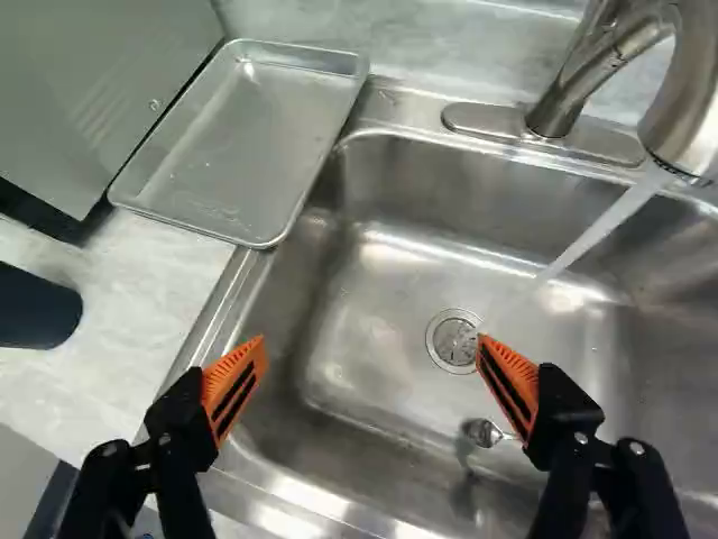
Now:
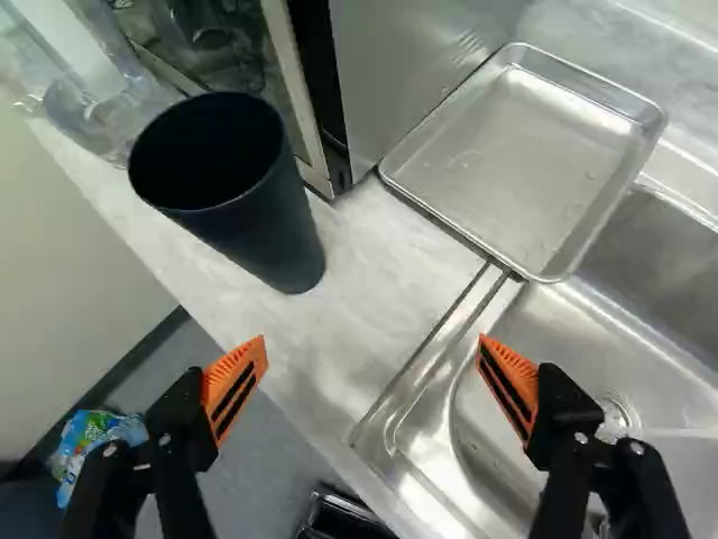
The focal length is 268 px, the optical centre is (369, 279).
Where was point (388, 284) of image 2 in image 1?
[145, 301]
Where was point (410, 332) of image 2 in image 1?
[170, 338]
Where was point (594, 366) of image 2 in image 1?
[431, 295]
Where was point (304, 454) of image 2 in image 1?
hidden
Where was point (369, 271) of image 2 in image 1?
[125, 295]
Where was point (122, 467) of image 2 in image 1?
on the gripper
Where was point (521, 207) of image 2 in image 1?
[259, 185]
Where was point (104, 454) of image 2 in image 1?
on the gripper
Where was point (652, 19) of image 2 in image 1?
out of view
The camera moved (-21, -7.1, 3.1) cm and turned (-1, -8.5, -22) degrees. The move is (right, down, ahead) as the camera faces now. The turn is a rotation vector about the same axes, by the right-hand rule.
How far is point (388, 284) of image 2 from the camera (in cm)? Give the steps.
In image 1: (145, 301)
Lens distortion: small
With the camera's turn undone = (145, 301) rotated by (1, 8.5, 22) degrees = (212, 225)
Shift in x = 212 - 388 = -176 px
Pixels from centre = 212 - 369 = -157 px
Depth = (focal length × move right - pixels from centre × move ahead) / shift = (268 × (-21) - (-157) × 3.1) / (-176) = (-5628 - (-486.7)) / (-176) = -5141.3 / (-176) = 29.2 cm
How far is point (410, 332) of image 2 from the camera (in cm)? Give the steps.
In image 1: (170, 338)
Lens distortion: small
With the camera's turn undone = (170, 338) rotated by (1, 8.5, 22) degrees = (220, 264)
Shift in x = 220 - 410 = -190 px
Pixels from centre = 220 - 369 = -149 px
Depth = (focal length × move right - pixels from centre × move ahead) / shift = (268 × (-21) - (-149) × 3.1) / (-190) = (-5628 - (-461.9)) / (-190) = -5166.1 / (-190) = 27.2 cm
